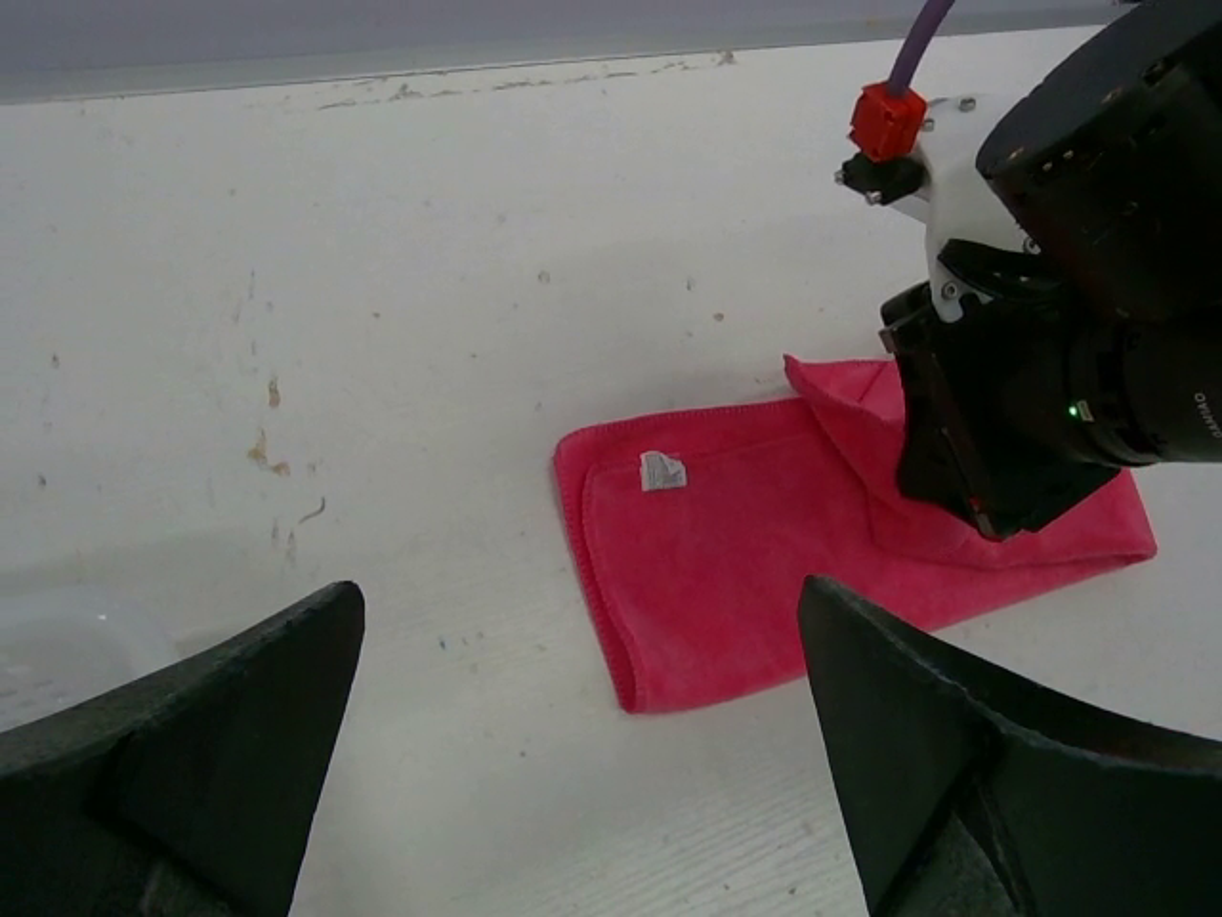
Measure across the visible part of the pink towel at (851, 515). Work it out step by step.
Real span ~ 14.5 cm
Opposite edges: (799, 362), (881, 604)
Span in the image = sqrt((881 - 799)**2 + (604 - 362)**2) = 256 px
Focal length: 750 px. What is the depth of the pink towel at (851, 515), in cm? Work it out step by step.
Depth = focal length * real span / span in the image = 750 * 14.5 / 256 = 42.5 cm
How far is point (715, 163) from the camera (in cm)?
49.7
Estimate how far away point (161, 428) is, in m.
0.36
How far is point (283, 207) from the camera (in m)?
0.42
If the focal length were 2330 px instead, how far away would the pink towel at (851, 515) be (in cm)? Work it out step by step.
Depth = focal length * real span / span in the image = 2330 * 14.5 / 256 = 132.0 cm
